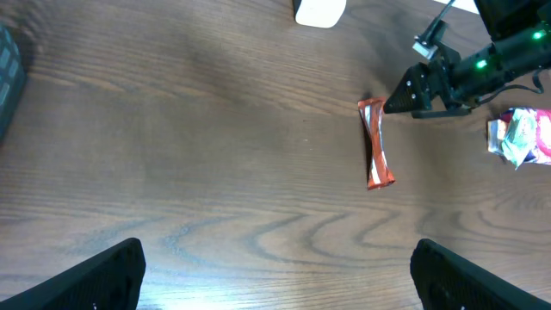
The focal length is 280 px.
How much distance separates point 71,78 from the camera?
1.300 feet

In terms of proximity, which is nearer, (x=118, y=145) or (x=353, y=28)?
(x=118, y=145)

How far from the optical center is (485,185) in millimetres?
615

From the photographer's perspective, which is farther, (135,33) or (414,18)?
(414,18)

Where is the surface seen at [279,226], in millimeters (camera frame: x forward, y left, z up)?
(445, -2, -113)

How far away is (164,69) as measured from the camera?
1.451 feet

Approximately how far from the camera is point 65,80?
39.2 cm

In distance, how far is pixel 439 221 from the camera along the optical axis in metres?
0.550

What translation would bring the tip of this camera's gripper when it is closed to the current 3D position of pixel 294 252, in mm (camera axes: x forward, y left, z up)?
(348, -26, -121)

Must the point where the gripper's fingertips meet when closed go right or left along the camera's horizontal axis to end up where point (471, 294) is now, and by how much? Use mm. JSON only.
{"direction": "right", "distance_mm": 48}

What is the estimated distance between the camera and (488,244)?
0.580 m

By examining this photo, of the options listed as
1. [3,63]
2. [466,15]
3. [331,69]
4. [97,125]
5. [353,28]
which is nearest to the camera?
[3,63]

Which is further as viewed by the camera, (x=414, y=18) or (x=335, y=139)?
(x=414, y=18)

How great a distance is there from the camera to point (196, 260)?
396 millimetres

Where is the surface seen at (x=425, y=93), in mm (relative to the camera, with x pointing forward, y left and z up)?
(387, -205, 86)

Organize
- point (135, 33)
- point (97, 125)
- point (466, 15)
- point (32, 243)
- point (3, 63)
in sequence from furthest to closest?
point (466, 15) → point (135, 33) → point (97, 125) → point (32, 243) → point (3, 63)

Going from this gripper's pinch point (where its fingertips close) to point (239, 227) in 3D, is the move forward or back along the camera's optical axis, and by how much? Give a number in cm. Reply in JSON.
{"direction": "forward", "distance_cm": 32.9}

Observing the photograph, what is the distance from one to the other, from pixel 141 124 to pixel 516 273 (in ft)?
2.577

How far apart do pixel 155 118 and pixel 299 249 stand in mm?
302

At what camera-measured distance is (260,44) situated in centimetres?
51.0

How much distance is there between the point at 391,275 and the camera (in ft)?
1.609

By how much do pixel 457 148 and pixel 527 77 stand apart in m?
0.379

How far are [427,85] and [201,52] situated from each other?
356mm

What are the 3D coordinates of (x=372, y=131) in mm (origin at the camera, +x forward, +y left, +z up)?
(526, -177, 45)

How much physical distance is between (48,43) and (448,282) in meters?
0.532

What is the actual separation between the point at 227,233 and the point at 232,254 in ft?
0.100

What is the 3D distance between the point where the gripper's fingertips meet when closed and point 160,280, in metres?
0.349
